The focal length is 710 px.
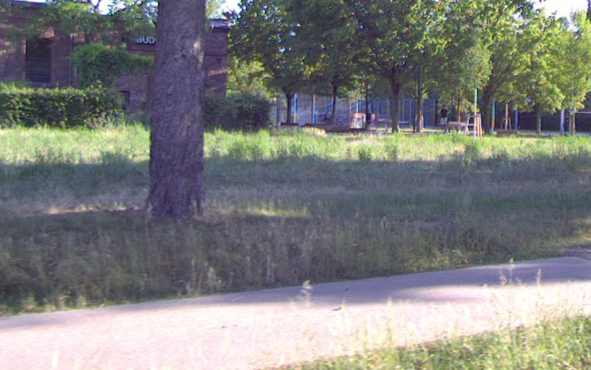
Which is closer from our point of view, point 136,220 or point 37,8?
point 136,220

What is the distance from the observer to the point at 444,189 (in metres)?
10.8

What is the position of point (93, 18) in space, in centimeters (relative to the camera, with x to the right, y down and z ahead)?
(-1146, -915, 4073)

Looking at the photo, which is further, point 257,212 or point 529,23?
point 529,23

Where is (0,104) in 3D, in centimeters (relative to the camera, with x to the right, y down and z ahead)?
(-1172, -312, 2909)

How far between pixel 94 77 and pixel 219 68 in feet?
49.7

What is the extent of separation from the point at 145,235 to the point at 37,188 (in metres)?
3.84

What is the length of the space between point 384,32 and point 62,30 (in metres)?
20.3

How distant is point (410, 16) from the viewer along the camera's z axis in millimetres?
34794

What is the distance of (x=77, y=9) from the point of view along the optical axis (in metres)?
38.1

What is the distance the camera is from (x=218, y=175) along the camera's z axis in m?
12.7

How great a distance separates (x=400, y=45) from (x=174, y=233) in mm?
28937

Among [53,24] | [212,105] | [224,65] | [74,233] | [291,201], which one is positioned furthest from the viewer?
[224,65]

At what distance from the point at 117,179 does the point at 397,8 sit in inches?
1216

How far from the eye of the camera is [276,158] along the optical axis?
16057mm

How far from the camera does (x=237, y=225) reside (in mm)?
7086

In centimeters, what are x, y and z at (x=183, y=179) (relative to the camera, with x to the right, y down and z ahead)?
(-117, -7, 763)

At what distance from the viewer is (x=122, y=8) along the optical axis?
39.0 metres

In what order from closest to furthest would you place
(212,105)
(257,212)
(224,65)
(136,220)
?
(136,220) → (257,212) → (212,105) → (224,65)

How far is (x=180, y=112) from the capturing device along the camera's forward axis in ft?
24.8

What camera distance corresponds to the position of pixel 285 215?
7.63 metres

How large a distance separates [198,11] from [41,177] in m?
5.12

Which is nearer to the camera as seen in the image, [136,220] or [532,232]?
[136,220]
